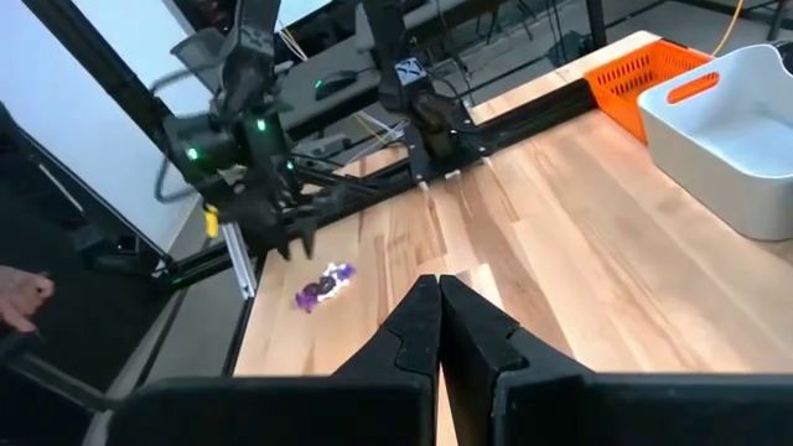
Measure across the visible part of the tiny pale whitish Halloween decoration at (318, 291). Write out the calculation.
Actual span ≈ 9.0 cm
Edge pixels: (301, 307), (349, 264)
Apparent span = √((349 - 301)² + (307 - 264)²) = 64 px
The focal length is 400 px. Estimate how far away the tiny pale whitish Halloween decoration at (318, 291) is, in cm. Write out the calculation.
Depth = focal length · actual span / apparent span = 400 · 9.0 / 64 = 56.2 cm
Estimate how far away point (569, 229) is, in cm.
45.8
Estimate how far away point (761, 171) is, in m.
0.405
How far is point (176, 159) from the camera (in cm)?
46.9
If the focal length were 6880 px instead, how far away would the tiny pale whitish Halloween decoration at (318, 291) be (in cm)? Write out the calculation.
Depth = focal length · actual span / apparent span = 6880 · 9.0 / 64 = 967.5 cm
